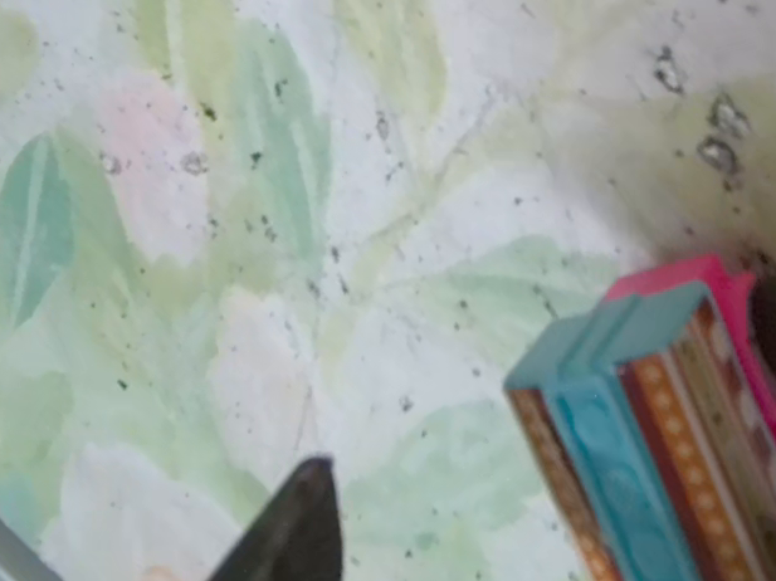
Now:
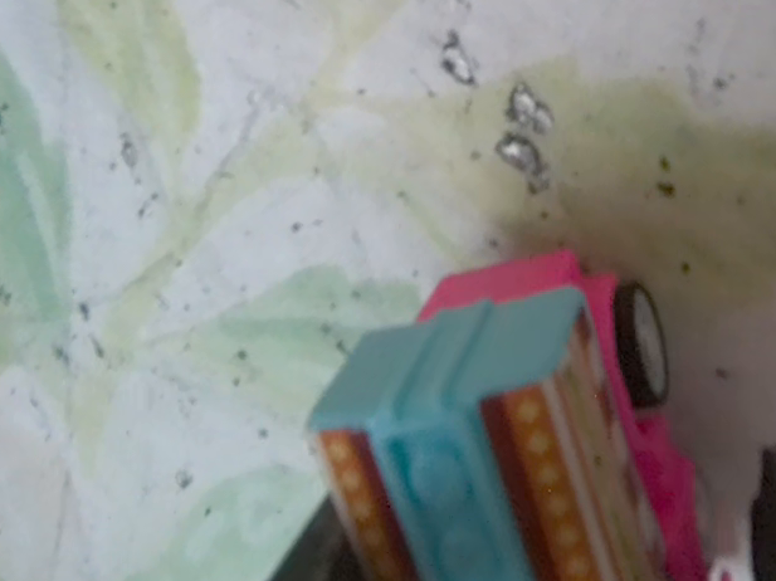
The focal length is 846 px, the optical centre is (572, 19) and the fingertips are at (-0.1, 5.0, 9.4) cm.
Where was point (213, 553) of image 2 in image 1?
[425, 470]
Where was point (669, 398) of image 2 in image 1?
out of view
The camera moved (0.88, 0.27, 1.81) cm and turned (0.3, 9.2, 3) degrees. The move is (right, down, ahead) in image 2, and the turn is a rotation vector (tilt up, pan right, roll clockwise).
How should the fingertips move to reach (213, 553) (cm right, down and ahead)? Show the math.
Same point in image 1: (425, 470)
Lens distortion: small
Without the rotation = (425, 470) rotated by (-0.3, -9.2, -3) degrees = (305, 505)
Disparity in x = 305 - 213 = 92 px
Pixels from centre = 305 - 572 = -267 px
Depth = (focal length · move right - pixels from centre · move ahead) / disparity = (846 · 0.88 - (-267) · 1.81) / 92 = (744.48 - (-483.27)) / 92 = 1227.75 / 92 = 13.3 cm
Right of the camera ≈ -5.7 cm
Down from the camera ≈ 7.8 cm
Offset = (right, down, depth) - fingertips = (-5.7, 7.8, 13.3) - (-0.1, 5.0, 9.4) = (-5.6, 2.8, 3.9) cm
Is that point where the fingertips would close? no
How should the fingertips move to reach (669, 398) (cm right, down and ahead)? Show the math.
Same point in image 1: out of view, so can't triangulate
Depth ≈ 10.4 cm
Right of the camera ≈ 1.2 cm
Down from the camera ≈ 4.3 cm
Offset = (right, down, depth) - fingertips = (1.2, 4.3, 10.4) - (-0.1, 5.0, 9.4) = (1.3, -0.7, 1.0) cm
Is that point where the fingertips would close? maybe
